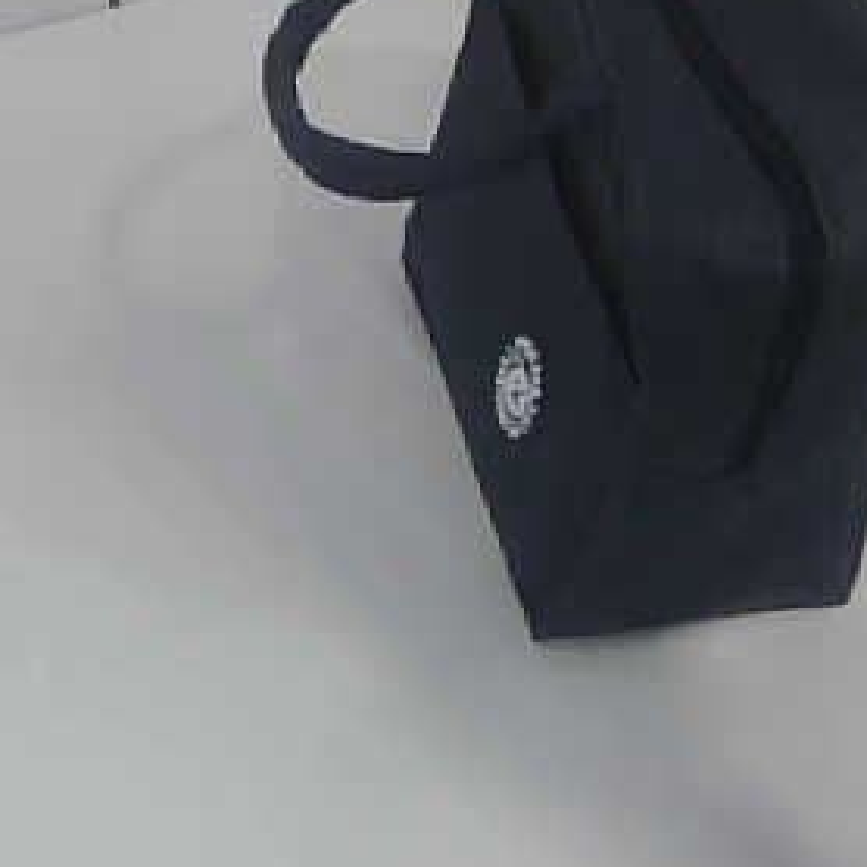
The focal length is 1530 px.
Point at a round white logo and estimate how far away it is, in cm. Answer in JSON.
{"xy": [516, 385], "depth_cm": 52.2}
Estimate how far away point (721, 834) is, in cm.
49.9
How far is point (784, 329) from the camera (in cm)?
42.9
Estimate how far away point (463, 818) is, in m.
0.498
